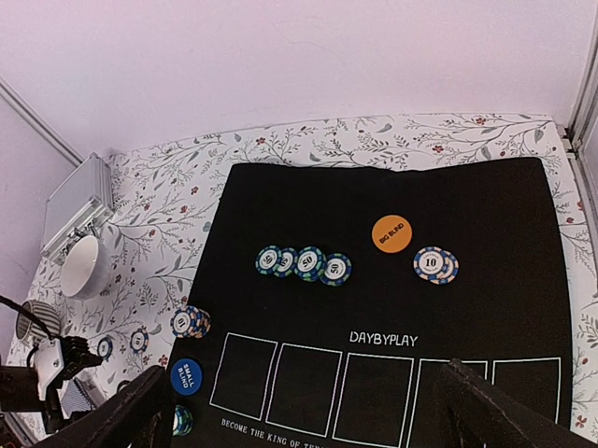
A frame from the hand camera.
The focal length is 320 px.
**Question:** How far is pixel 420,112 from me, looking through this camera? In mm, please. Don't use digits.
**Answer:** Four hundred fifty-four millimetres

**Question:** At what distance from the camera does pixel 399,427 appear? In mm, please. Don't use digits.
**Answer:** Two hundred fifty-seven millimetres

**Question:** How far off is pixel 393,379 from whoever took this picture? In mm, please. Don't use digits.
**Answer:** Two hundred eighty-five millimetres

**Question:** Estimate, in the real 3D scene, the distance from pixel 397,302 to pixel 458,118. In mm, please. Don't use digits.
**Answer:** Two hundred ninety-eight millimetres

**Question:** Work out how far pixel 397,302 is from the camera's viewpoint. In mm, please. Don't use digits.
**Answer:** Three hundred twenty-six millimetres

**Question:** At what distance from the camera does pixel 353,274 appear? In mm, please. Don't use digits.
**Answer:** Three hundred sixty-one millimetres

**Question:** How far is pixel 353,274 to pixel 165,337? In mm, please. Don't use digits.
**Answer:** Two hundred seventy-six millimetres

